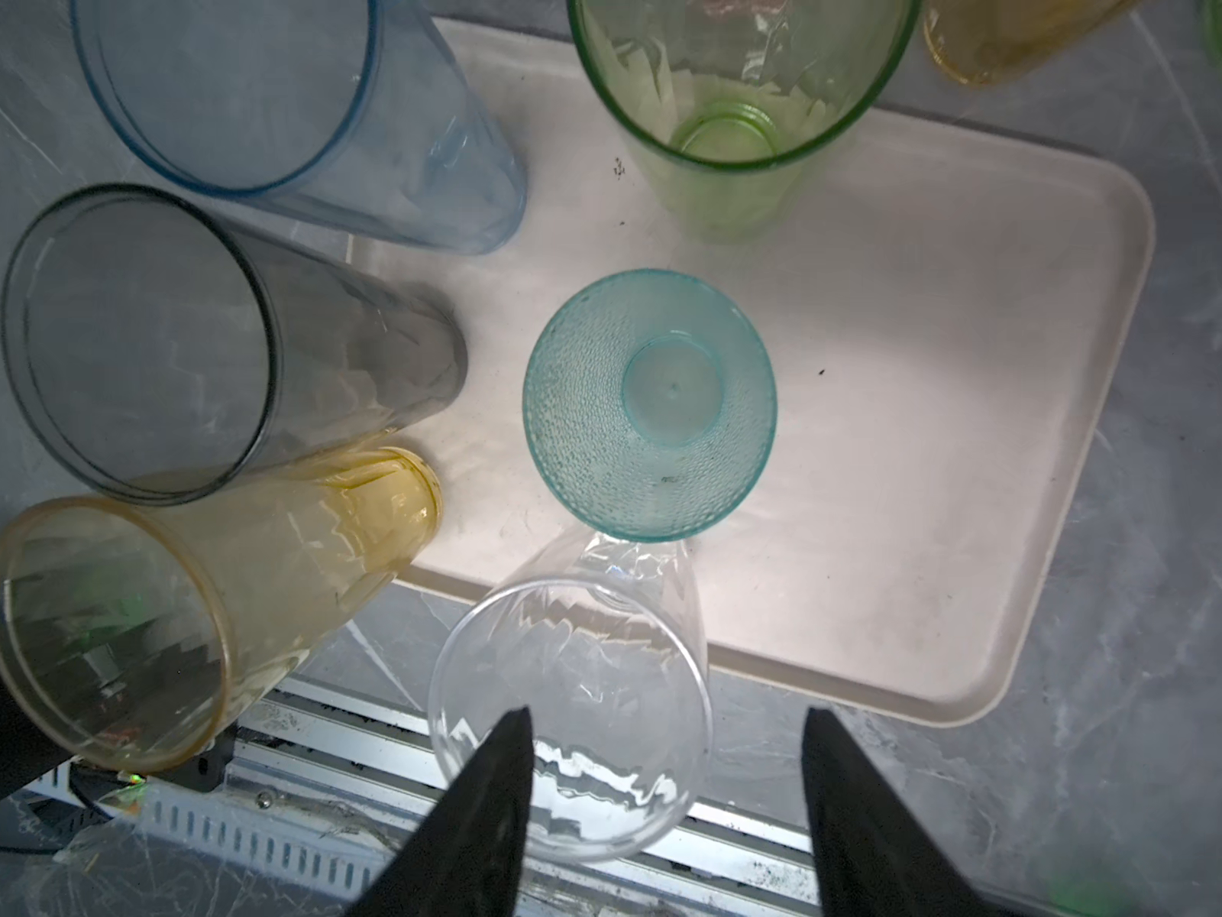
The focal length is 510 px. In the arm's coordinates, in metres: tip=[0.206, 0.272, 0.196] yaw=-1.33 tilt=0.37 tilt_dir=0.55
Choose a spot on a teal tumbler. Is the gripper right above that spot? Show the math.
Teal tumbler: at (648, 387)
Spot straight below the gripper: (698, 498)
Offset right in the picture: about -0.011 m
Offset up in the picture: about 0.058 m
Picture right, in the arm's axes = (cos(yaw), sin(yaw)) = (cos(-1.33), sin(-1.33)) = (0.238, -0.971)
Picture up, in the arm's axes = (-sin(yaw), cos(yaw)) = (0.971, 0.238)
Move = offset right * picture right + offset up * picture up = -0.011 * (0.238, -0.971) + 0.058 * (0.971, 0.238) = (0.054, 0.024) m
Goal = tip + move = (0.206, 0.272) + (0.054, 0.024) = (0.260, 0.296) m
Length of the move = sqrt(0.054^2 + 0.024^2) = 0.059 m
Lined up (within 0.02 m)? 0.059 >= 0.02, so no
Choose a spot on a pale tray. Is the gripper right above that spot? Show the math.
Pale tray: at (938, 294)
Spot straight below the gripper: (698, 498)
Offset right in the picture: about 0.117 m
Offset up in the picture: about 0.099 m
Picture right, in the arm's axes = (cos(yaw), sin(yaw)) = (cos(-1.33), sin(-1.33)) = (0.238, -0.971)
Picture up, in the arm's axes = (-sin(yaw), cos(yaw)) = (0.971, 0.238)
Move = offset right * picture right + offset up * picture up = 0.117 * (0.238, -0.971) + 0.099 * (0.971, 0.238) = (0.124, -0.090) m
Goal = tip + move = (0.206, 0.272) + (0.124, -0.090) = (0.330, 0.182) m
Length of the move = sqrt(0.124^2 + (-0.090)^2) = 0.153 m
Lined up (within 0.02 m)? 0.153 >= 0.02, so no
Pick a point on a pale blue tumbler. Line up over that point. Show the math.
Pale blue tumbler: at (367, 112)
Spot straight below the gripper: (698, 498)
Offset right in the picture: about -0.080 m
Offset up in the picture: about 0.125 m
Picture right, in the arm's axes = (cos(yaw), sin(yaw)) = (cos(-1.33), sin(-1.33)) = (0.238, -0.971)
Picture up, in the arm's axes = (-sin(yaw), cos(yaw)) = (0.971, 0.238)
Move = offset right * picture right + offset up * picture up = -0.080 * (0.238, -0.971) + 0.125 * (0.971, 0.238) = (0.102, 0.107) m
Goal = tip + move = (0.206, 0.272) + (0.102, 0.107) = (0.308, 0.379) m
Length of the move = sqrt(0.102^2 + 0.107^2) = 0.148 m
Lined up already (within 0.02 m)? 0.148 >= 0.02, so no
